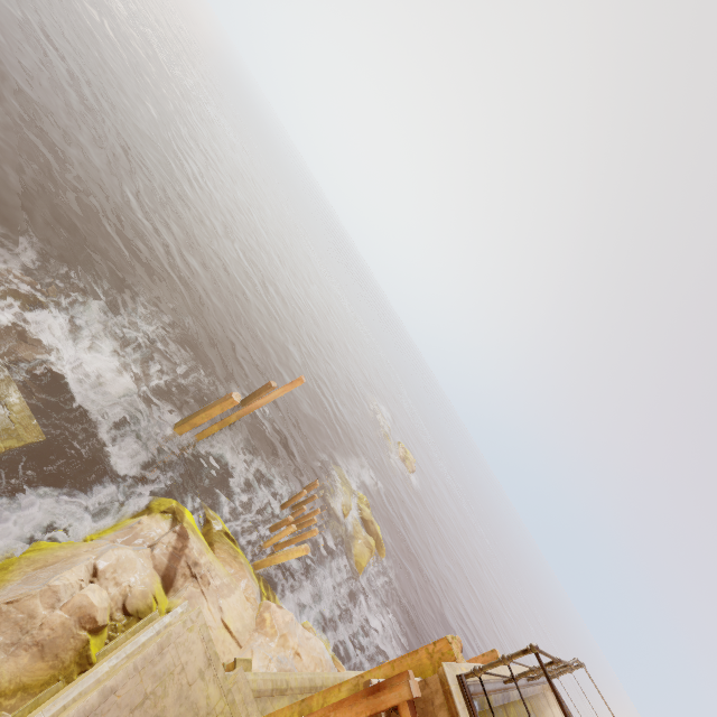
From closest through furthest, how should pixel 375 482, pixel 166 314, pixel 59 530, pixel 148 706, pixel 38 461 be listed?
pixel 148 706 → pixel 59 530 → pixel 38 461 → pixel 166 314 → pixel 375 482

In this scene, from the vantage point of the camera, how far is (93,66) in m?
28.6

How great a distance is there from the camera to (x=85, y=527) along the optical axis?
9.62 meters

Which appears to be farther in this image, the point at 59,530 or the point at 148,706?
the point at 59,530

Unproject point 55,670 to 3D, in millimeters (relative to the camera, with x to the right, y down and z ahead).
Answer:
(-5201, 5354, 6152)

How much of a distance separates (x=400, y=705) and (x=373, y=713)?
0.33m

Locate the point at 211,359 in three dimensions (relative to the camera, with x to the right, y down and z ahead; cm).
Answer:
(-851, 3, 2072)

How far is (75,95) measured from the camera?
2328 cm

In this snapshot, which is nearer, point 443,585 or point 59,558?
point 59,558

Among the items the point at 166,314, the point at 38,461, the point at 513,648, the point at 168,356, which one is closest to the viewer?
the point at 38,461

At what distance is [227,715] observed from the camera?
689 centimetres

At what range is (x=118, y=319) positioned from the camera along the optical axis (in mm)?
15703

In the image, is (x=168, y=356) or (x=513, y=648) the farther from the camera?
(x=513, y=648)

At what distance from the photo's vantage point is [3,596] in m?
6.58

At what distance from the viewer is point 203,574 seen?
33.4 ft

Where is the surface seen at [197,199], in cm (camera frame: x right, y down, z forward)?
(-1505, -1484, 3356)

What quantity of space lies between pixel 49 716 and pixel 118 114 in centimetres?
3590

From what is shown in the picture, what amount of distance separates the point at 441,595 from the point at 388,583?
42.5ft

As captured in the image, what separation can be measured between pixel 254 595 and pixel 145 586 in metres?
4.57

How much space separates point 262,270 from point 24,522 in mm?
34377

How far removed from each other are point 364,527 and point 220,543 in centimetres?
1389

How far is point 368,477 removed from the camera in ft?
112

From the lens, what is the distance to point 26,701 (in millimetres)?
5691
